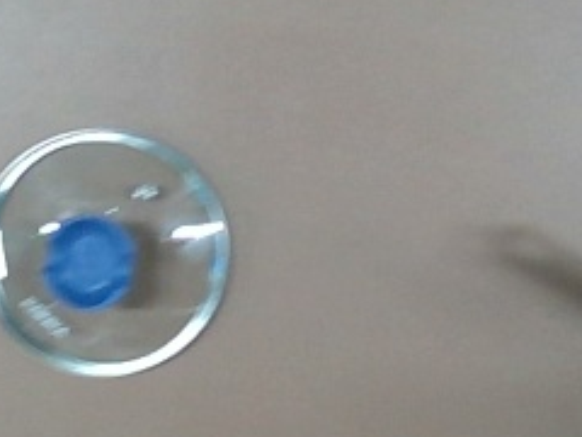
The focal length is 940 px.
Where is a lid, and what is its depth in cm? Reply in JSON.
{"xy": [103, 253], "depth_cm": 60.8}
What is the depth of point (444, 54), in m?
0.648
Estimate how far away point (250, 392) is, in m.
0.672
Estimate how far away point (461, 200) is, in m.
0.660
